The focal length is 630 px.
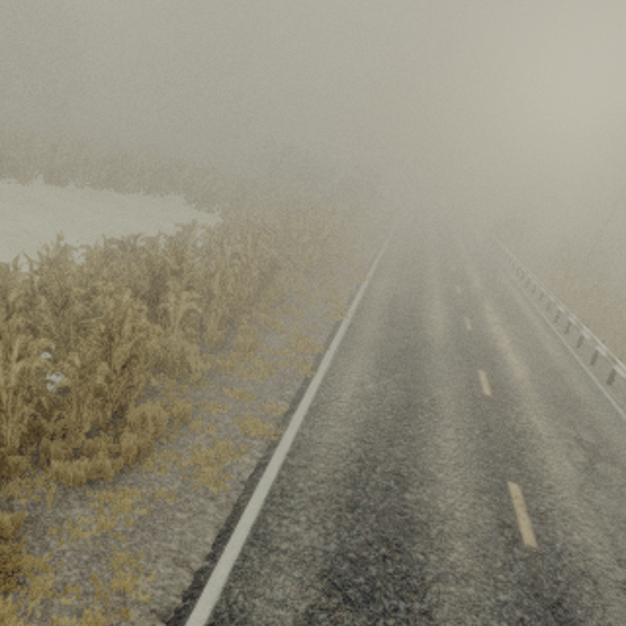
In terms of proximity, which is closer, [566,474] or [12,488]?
[12,488]

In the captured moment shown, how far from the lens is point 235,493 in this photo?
814cm

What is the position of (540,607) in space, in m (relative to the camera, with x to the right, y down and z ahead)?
(2.60, 3.39, 6.99)

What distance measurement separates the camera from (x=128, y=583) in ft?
19.8

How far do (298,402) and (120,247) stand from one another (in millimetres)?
7166

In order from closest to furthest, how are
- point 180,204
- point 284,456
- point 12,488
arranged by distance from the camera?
point 12,488
point 284,456
point 180,204

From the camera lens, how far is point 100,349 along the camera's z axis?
8470 millimetres

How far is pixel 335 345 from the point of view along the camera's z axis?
15.0m

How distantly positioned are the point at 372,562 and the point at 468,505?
2.34m

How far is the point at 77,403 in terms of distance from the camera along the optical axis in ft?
26.6

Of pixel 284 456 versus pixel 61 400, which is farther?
pixel 284 456

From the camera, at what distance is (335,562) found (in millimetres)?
6956

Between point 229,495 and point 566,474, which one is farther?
point 566,474

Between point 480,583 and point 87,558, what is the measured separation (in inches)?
175

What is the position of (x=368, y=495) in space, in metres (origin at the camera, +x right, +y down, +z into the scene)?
(0.77, 2.56, 8.53)

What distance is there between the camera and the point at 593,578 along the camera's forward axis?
7.86 m

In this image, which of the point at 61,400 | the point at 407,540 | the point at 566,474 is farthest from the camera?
the point at 566,474

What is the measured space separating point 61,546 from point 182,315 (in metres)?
5.86

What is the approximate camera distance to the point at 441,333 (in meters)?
18.2

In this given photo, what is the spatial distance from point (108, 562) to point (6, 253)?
47.5 ft

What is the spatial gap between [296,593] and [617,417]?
11438 millimetres

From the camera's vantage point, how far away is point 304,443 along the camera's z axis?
971 centimetres
